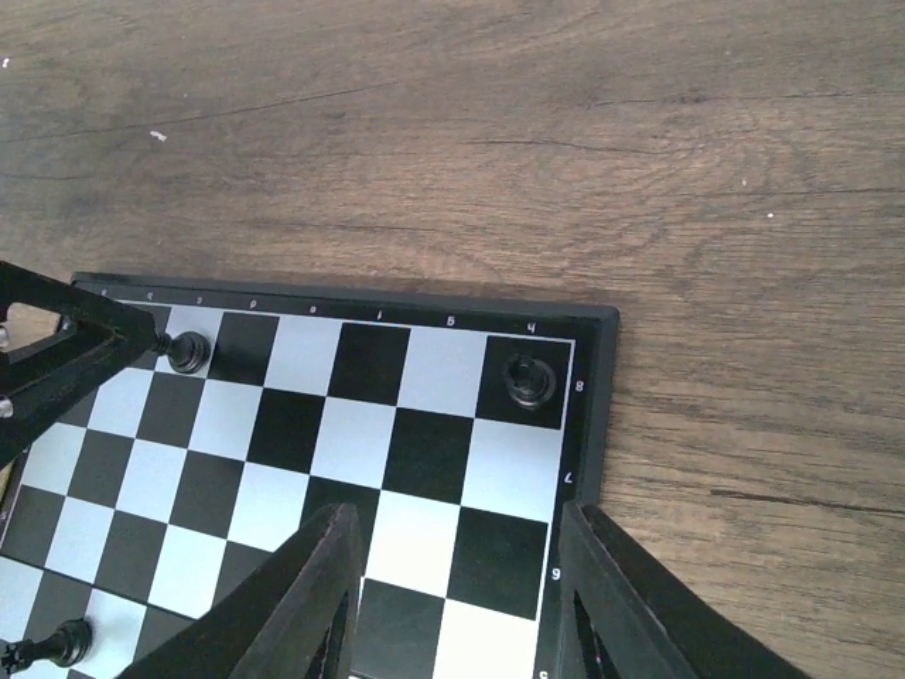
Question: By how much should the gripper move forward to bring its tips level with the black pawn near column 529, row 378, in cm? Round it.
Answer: 8 centimetres ahead.

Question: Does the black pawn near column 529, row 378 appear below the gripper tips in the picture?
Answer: No.

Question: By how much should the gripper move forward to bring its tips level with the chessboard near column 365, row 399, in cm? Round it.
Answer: 12 centimetres ahead.

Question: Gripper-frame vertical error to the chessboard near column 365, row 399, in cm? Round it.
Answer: The gripper should go 4 centimetres down.

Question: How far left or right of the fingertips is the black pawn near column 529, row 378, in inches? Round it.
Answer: Maybe 1 inch right.

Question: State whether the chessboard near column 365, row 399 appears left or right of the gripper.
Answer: I'd say left.

